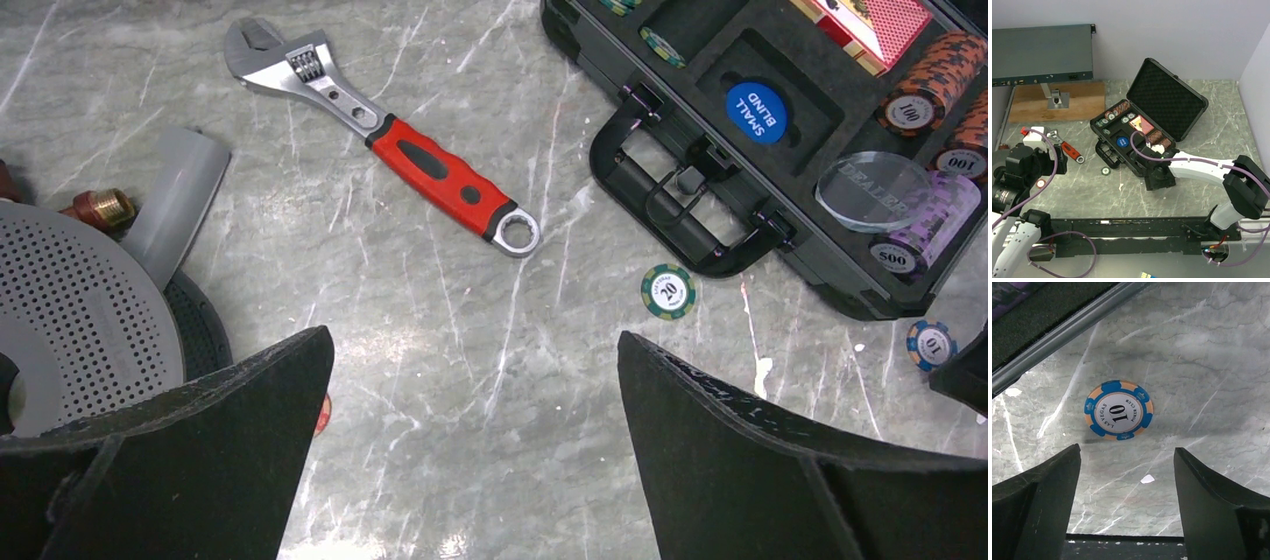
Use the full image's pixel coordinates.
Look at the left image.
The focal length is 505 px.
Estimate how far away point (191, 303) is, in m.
0.31
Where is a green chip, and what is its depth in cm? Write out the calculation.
Location: (669, 290)
Endpoints: (640, 291), (696, 291)
Size in the image = 696 - 640 = 56 px
Physical size: about 4.1 cm
Depth = focal length * physical size / size in the image = 505 * 4.1 / 56 = 37.0 cm
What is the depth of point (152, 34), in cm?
34.5
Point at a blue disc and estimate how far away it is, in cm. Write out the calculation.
Location: (757, 113)
Endpoints: (733, 85), (783, 134)
Size in the image = sqrt((783 - 733)^2 + (134 - 85)^2) = 70 px
Physical size: about 4.9 cm
Depth = focal length * physical size / size in the image = 505 * 4.9 / 70 = 35.4 cm
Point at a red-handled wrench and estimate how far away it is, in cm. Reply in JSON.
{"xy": [397, 158], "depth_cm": 33.7}
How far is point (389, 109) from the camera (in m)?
0.36
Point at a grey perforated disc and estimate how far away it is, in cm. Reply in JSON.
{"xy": [71, 316], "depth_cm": 24.7}
